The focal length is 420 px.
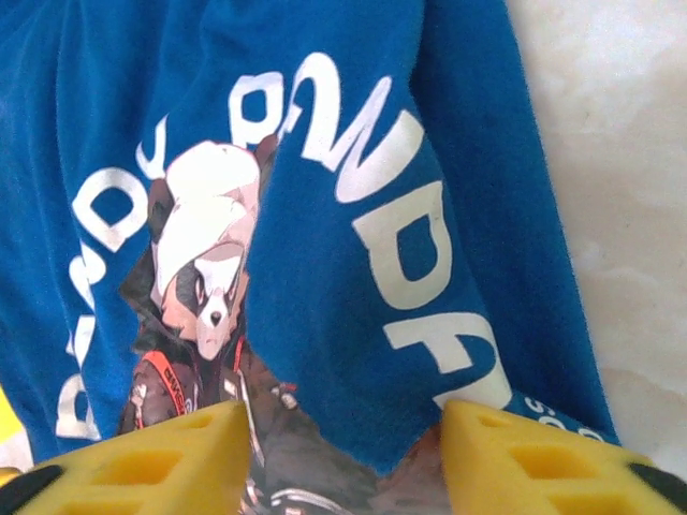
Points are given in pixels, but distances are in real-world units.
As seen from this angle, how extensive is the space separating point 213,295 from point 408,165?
87 millimetres

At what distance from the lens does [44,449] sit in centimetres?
21.0

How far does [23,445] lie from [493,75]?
27.2 centimetres

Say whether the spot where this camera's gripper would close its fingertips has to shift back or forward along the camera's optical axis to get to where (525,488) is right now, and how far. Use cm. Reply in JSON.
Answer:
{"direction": "back", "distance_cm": 3.5}

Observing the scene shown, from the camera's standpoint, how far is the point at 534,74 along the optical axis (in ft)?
0.379

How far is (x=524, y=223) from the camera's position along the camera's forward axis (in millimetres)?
110

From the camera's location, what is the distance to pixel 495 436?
2.86 inches

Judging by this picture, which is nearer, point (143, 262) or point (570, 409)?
point (570, 409)

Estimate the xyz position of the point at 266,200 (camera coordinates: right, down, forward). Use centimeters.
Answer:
(-2.1, -1.7, 11.3)

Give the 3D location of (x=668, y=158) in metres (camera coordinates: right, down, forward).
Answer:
(0.078, -0.025, 0.100)

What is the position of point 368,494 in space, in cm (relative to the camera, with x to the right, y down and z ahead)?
(0.6, 5.9, 10.7)

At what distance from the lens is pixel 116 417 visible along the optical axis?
0.175 meters

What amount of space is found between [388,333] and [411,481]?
0.037 meters

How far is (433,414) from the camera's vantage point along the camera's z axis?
95 mm

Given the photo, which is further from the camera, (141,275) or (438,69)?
(141,275)

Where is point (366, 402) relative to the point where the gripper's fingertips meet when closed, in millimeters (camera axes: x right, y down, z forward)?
(5, -3, 3)

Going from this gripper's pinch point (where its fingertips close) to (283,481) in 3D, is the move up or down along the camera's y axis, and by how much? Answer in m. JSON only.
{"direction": "down", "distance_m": 0.027}

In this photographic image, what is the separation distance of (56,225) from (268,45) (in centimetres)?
13.1

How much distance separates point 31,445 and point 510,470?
0.785ft

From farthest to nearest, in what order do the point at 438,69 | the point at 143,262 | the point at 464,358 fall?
the point at 143,262, the point at 438,69, the point at 464,358

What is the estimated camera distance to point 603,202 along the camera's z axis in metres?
0.107

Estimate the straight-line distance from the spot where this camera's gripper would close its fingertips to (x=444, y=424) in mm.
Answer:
21

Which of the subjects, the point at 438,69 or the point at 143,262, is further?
the point at 143,262

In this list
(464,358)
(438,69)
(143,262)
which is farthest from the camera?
(143,262)

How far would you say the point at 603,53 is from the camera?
10.7cm

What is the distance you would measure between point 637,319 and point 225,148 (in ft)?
0.434

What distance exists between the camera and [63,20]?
0.179 meters
